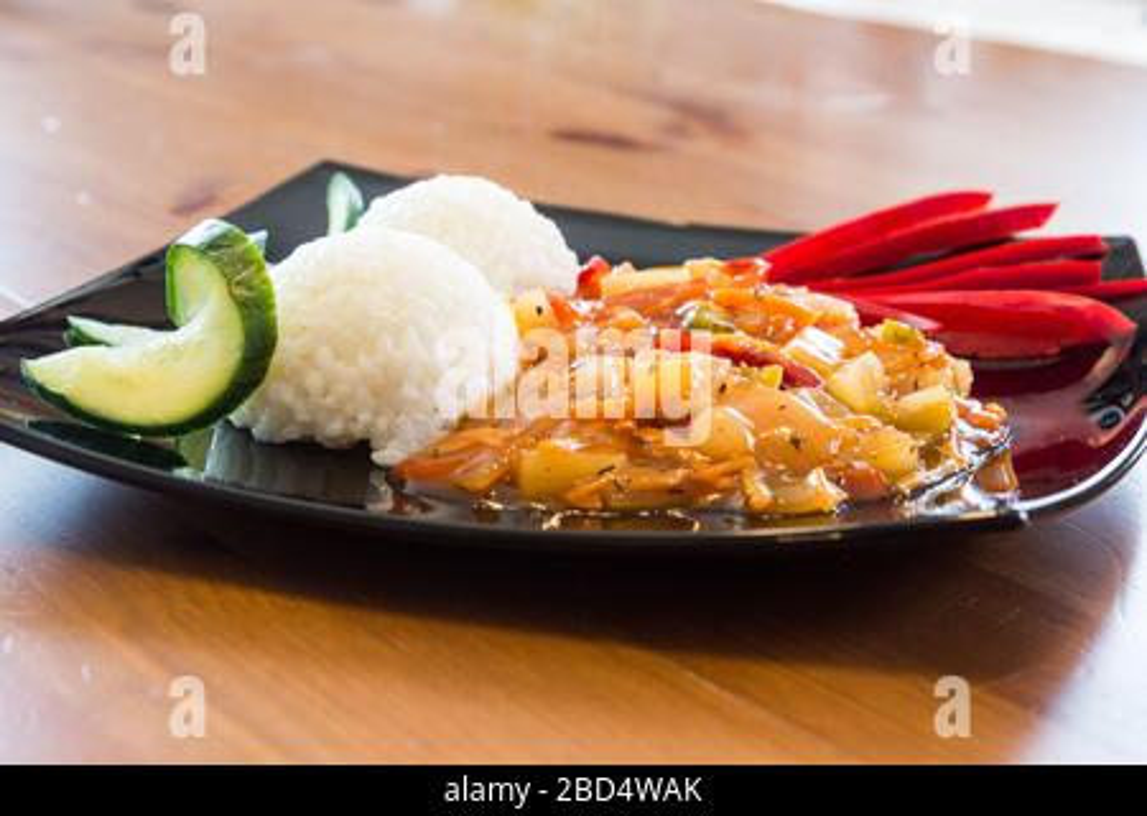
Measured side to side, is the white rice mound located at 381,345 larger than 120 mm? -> no
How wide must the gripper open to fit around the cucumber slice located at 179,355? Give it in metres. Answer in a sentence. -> The width of the cucumber slice located at 179,355 is 0.05 m.
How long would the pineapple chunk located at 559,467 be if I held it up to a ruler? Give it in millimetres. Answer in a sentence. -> End to end, the pineapple chunk located at 559,467 spans about 22 mm.
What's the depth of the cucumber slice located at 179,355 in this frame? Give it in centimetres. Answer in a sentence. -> The estimated depth of the cucumber slice located at 179,355 from the camera is 52 cm.
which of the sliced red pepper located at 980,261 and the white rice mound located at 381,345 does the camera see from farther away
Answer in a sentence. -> Comparing the sliced red pepper located at 980,261 with the white rice mound located at 381,345, the object at greater depth is the sliced red pepper.
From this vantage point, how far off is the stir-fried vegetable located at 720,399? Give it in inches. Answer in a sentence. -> From the lens, the stir-fried vegetable located at 720,399 is about 20 in away.
